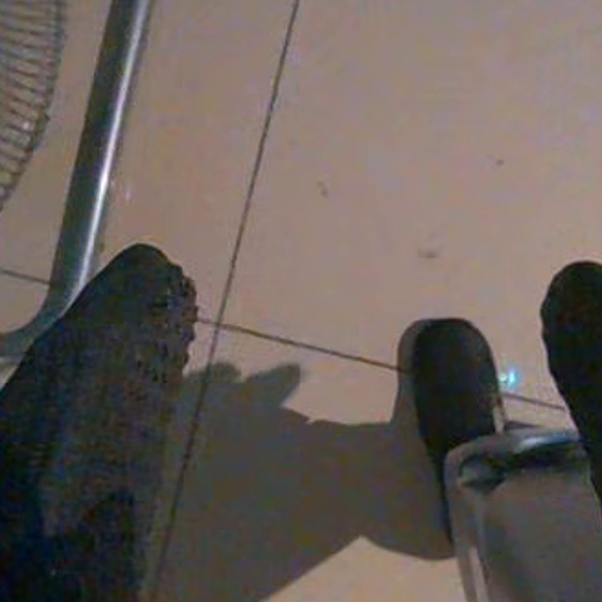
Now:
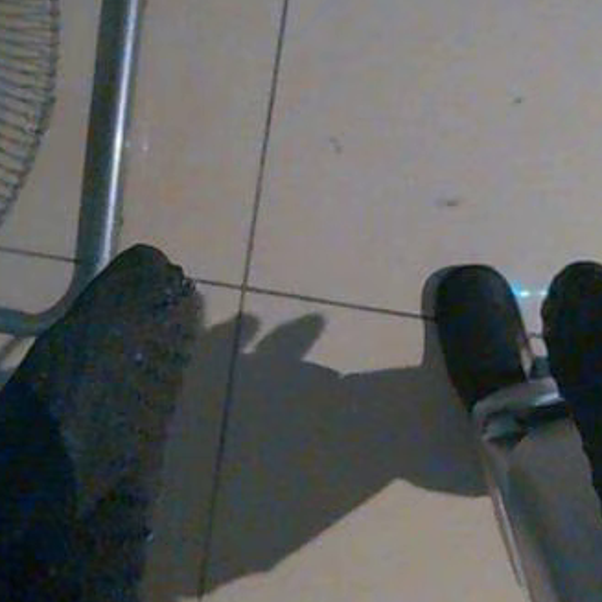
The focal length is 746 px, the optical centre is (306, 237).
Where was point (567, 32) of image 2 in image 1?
[553, 100]
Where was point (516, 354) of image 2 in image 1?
[488, 414]
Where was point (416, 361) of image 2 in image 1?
[387, 417]
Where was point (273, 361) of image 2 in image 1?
[243, 401]
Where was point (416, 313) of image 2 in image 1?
[391, 364]
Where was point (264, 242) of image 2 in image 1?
[243, 280]
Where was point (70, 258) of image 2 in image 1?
[45, 280]
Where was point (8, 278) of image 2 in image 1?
out of view
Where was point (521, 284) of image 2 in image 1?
[496, 341]
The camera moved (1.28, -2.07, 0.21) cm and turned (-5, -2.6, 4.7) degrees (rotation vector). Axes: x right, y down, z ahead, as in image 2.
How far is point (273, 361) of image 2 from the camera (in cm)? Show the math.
Same point in image 1: (243, 401)
Lens distortion: small
Without the rotation = (243, 401) rotated by (5, 2.6, -4.7) degrees = (288, 337)
Disparity in y = 337 - 361 = -24 px
Pixels from centre = 337 - 237 = 100 px
Depth = (focal length * move down - pixels from centre * move ahead) / disparity = (746 * (-2.07) - 100 * 0.21) / (-24) = (-1544.22 - 21) / (-24) = -1565.22 / (-24) = 65.2 cm
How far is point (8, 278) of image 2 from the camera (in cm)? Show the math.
Same point in image 1: out of view, so can't triangulate
Depth by eye ~ 68.4 cm
